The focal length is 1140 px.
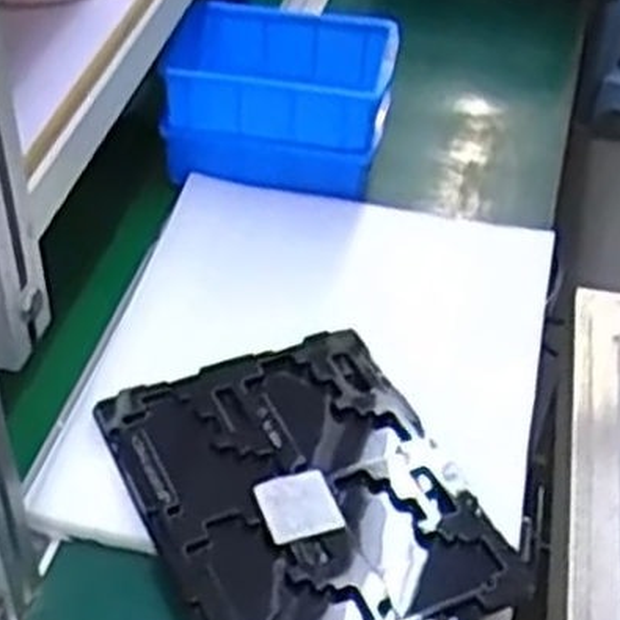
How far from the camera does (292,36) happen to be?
43.50 inches

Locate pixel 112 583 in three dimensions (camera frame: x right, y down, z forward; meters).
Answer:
(-0.134, 0.185, 0.754)

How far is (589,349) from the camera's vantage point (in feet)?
3.391

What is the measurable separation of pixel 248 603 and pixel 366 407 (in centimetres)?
20.4

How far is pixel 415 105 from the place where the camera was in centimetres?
130.9

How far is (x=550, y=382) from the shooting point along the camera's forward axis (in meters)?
0.981

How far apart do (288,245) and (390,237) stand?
9.9 cm

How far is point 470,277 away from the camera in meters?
1.116

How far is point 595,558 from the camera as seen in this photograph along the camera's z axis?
839 millimetres

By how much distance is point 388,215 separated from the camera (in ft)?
3.544

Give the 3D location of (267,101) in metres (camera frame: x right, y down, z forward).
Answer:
(-0.037, -0.177, 1.009)

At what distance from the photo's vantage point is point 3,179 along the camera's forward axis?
1.658 feet

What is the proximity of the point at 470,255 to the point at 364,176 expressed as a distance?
4.88 inches

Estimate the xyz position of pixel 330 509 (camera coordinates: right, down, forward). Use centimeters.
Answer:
(1.4, 13.8, 78.6)

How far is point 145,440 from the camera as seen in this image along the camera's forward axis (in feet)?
2.700

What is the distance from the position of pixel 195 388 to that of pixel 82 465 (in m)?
0.105
